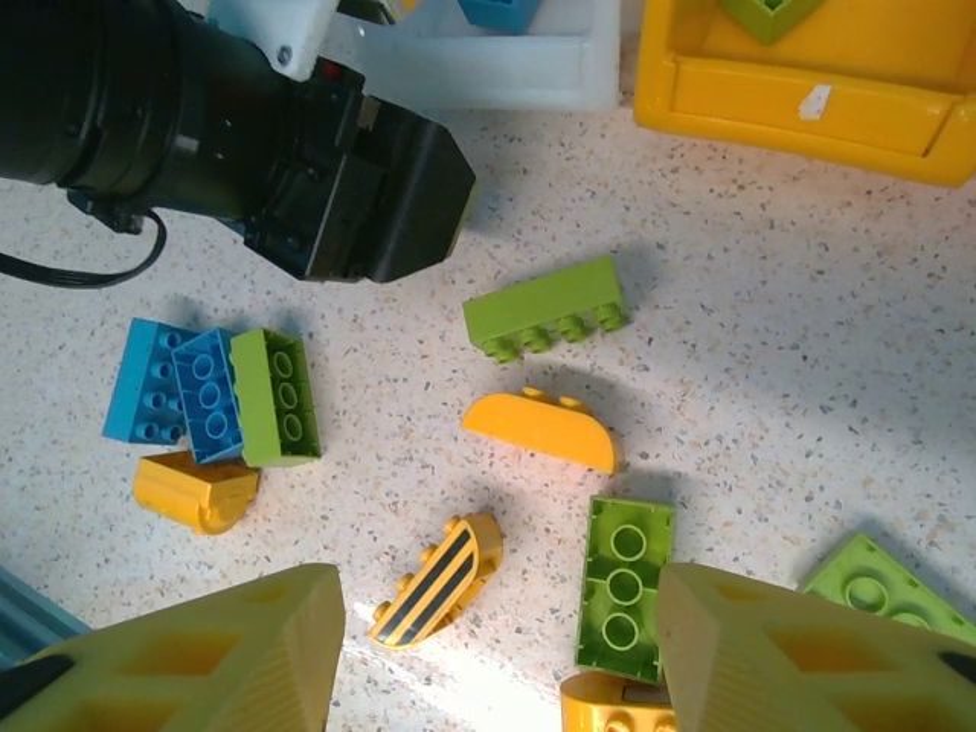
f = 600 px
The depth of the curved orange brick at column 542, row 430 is 0.230 m.
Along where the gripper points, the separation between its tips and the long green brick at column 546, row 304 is 0.157 m.
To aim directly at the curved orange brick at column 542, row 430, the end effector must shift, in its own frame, down.
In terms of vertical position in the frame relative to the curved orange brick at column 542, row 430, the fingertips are further down.
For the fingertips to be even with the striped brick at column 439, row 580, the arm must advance 0.105 m.
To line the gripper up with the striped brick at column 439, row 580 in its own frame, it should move 0.022 m to the left and 0.104 m down.
